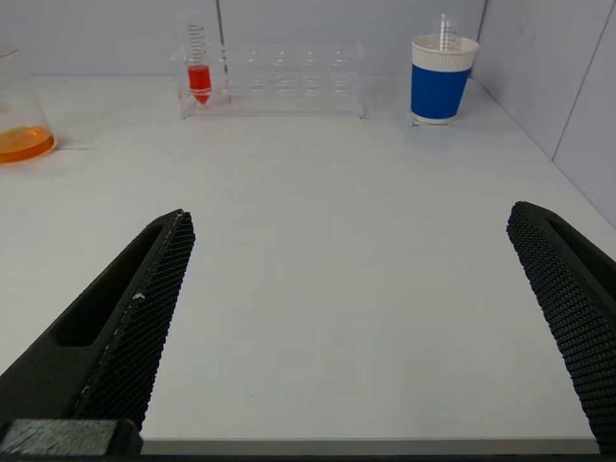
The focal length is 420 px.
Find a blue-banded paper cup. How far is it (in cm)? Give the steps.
Pixel: (442, 66)
Endpoints: (437, 124), (444, 50)
Apparent size = sqrt((444 - 437)^2 + (124 - 50)^2) = 74 px
True size ≈ 8.7 cm
Depth = focal length * true size / apparent size = 420 * 8.7 / 74 = 49.4 cm
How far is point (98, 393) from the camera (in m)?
0.070
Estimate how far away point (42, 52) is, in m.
0.660
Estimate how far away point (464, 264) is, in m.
0.321
